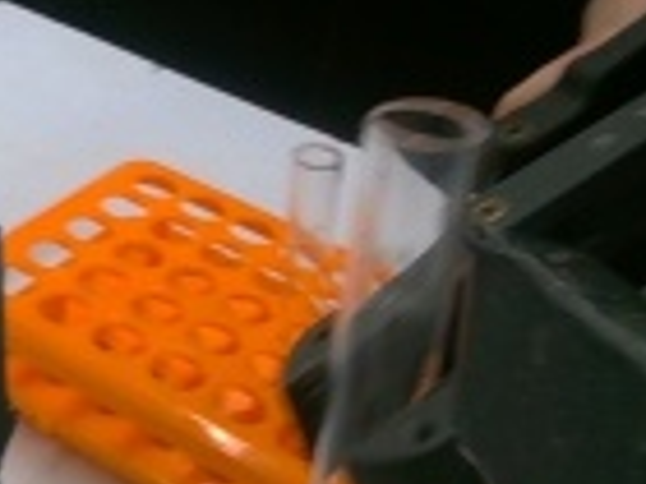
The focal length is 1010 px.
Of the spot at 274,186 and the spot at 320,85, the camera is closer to the spot at 274,186.
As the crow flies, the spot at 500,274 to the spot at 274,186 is 41.9 cm.
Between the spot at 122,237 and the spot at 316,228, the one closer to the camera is the spot at 316,228.
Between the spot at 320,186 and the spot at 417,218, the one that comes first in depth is the spot at 417,218.
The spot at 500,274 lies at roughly 9.9 cm from the camera.
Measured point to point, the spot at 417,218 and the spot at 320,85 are 115.4 cm apart.
